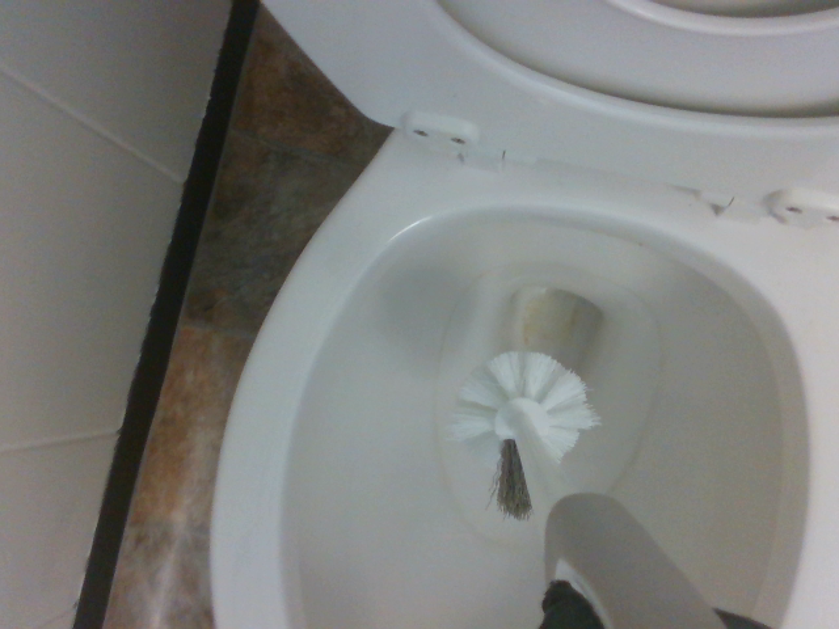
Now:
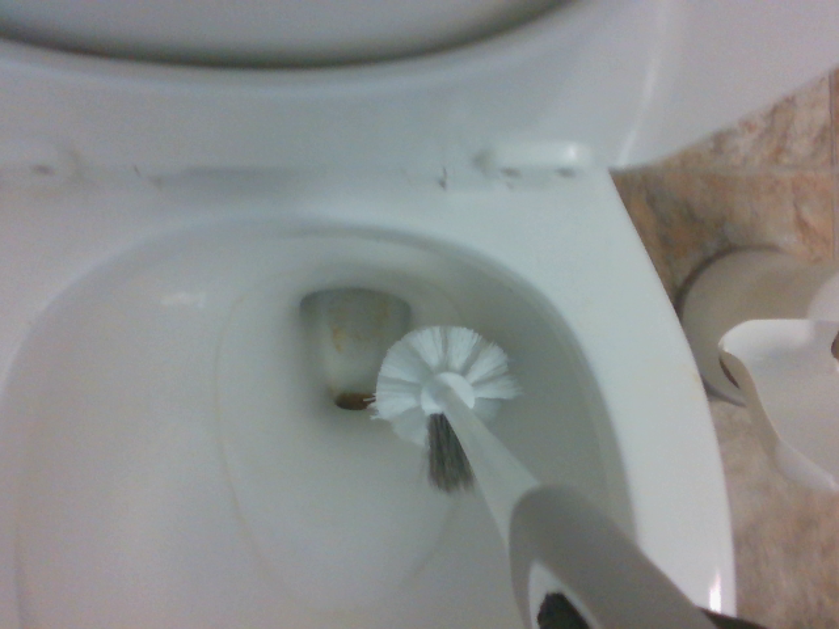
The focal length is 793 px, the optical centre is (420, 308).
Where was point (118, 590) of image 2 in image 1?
[361, 492]
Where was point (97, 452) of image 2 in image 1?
[373, 380]
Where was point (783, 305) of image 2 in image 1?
out of view
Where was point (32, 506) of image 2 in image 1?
[334, 405]
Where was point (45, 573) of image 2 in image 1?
[327, 459]
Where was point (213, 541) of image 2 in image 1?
[423, 478]
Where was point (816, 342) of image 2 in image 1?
out of view
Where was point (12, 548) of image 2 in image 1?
[319, 431]
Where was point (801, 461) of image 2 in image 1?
out of view
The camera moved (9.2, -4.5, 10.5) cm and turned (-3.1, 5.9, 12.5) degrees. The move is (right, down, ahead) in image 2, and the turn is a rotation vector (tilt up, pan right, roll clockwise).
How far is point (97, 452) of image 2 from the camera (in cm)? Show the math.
Same point in image 1: (373, 380)
Lens distortion: small
Corrected for the turn = (373, 380) rotated by (3.1, -5.9, -12.5) degrees = (303, 355)
Disparity in x = 303 - 97 = 206 px
Pixels from centre = 303 - 420 = -117 px
Depth = (focal length · move right - pixels from centre · move ahead) / disparity = (793 · 9.2 - (-117) · 10.5) / 206 = (7295.6 - (-1228.5)) / 206 = 8524.1 / 206 = 41.4 cm
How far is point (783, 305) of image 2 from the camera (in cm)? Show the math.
Same point in image 1: out of view, so can't triangulate
Estimated depth ≈ 55.6 cm
